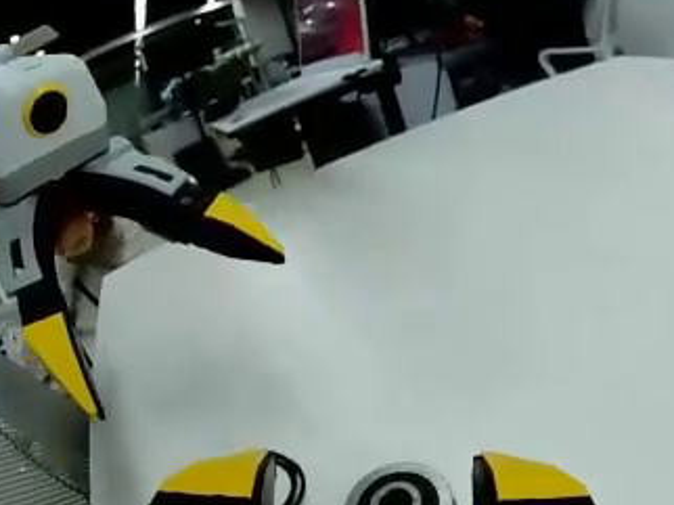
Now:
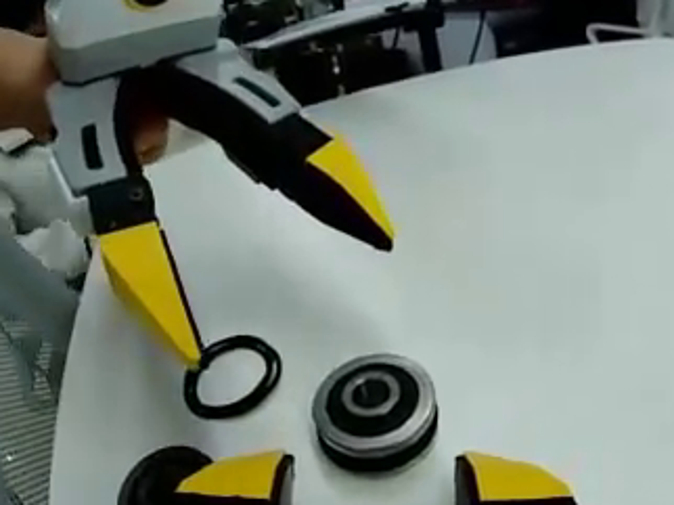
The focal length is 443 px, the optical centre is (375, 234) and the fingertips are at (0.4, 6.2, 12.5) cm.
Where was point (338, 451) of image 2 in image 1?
out of view
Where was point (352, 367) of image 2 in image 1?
[376, 477]
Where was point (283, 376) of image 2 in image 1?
[307, 486]
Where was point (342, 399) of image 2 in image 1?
out of view
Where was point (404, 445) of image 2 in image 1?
out of view
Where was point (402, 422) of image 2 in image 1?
out of view
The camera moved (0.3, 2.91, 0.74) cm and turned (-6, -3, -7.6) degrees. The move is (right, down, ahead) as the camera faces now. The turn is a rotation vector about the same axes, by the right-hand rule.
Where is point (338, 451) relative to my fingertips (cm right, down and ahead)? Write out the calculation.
In image 1: out of view, so can't triangulate
Estimated depth: about 13.1 cm
Right of the camera: about -1.2 cm
Down from the camera: about 7.0 cm
Offset = (right, down, depth) - fingertips = (-1.2, 7.0, 13.1) - (0.4, 6.2, 12.5) = (-1.6, 0.8, 0.6) cm
Between the fingers? maybe
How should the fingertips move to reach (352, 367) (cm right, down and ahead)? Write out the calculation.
In image 1: (376, 477)
Lens distortion: too large to triangulate
Estimated depth: about 15.5 cm
Right of the camera = (x - centre x) * depth / focal length = (352 - 375) * 15.5 / 443 = -0.8 cm
Down from the camera = (y - centre y) * depth / focal length = (367 - 234) * 15.5 / 443 = 4.7 cm
Offset = (right, down, depth) - fingertips = (-0.8, 4.7, 15.5) - (0.4, 6.2, 12.5) = (-1.2, -1.5, 3.0) cm
Between the fingers? no
